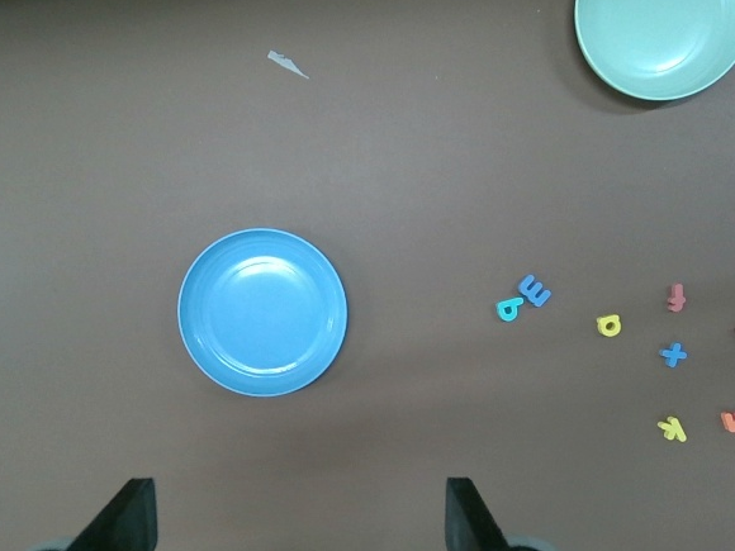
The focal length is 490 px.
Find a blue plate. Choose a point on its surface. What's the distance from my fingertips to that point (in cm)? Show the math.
Where the fingertips would meet: pixel (302, 488), depth ≈ 16.4 cm
Blue plate: pixel (262, 310), depth ≈ 59.1 cm
Ahead = object depth - fingertip depth = 59.1 - 16.4 = 42.7 cm
Right of the fingertips ≈ -7.4 cm
Down from the fingertips ≈ -5.3 cm
Distance = √(ahead² + right² + down²) = √(42.7² + (-7.4)² + (-5.3)²) = 43.7 cm
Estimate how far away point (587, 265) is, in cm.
58.6
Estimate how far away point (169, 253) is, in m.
0.59
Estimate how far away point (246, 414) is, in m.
0.61
